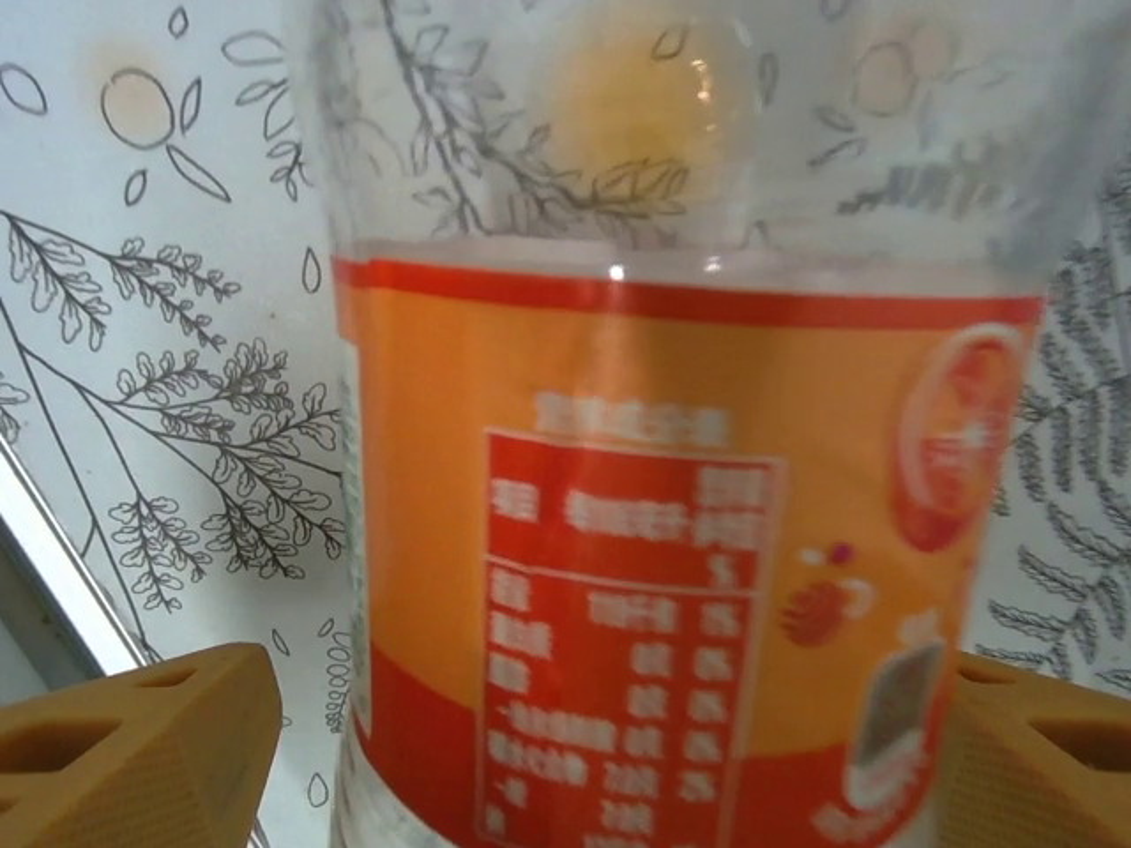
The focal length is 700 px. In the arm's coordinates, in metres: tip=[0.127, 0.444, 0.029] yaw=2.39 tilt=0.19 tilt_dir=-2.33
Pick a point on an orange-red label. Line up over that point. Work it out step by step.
Orange-red label: pixel (674, 530)
Where the gripper would land: (571, 614)
Gap right in the image ~ 0.008 m
Gap up in the image ~ 0.037 m
Image right, in the arm's axes = (cos(yaw), sin(yaw)) = (cos(2.39), sin(2.39)) = (-0.731, 0.683)
Image up, in the arm's axes = (-sin(yaw), cos(yaw)) = (-0.683, -0.731)
Move = gap right * image right + gap up * image up = 0.008 * (-0.731, 0.683) + 0.037 * (-0.683, -0.731) = (-0.031, -0.022) m
Goal = tip + move = (0.127, 0.444) + (-0.031, -0.022) = (0.096, 0.422) m
Length of the move = sqrt((-0.031)**2 + (-0.022)**2) = 0.038 m
Lined up before the move (within 0.02 m)? 0.038 >= 0.02, so no
